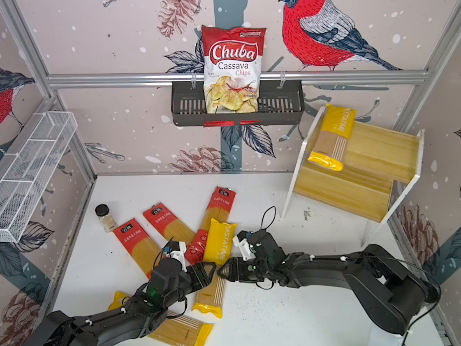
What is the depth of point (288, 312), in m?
0.874
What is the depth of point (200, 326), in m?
0.828
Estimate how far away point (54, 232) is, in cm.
102.1
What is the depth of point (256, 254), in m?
0.774
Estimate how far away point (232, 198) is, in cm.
114.6
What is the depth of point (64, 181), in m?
1.115
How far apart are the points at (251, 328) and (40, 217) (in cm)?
74.0
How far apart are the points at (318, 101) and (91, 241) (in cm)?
92.7
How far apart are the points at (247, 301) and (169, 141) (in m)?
0.662
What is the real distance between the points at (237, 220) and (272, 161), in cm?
32.3
